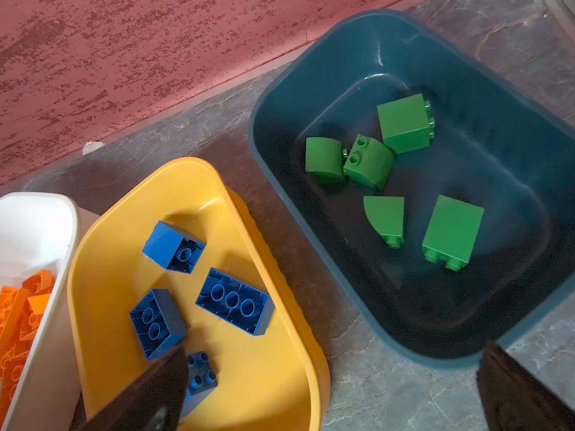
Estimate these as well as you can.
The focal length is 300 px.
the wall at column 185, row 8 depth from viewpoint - 31.4 cm
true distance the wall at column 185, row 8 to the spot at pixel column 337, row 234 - 26.8 cm
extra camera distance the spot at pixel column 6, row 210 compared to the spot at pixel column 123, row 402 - 29.7 cm
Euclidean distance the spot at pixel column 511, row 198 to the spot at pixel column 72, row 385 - 42.3 cm
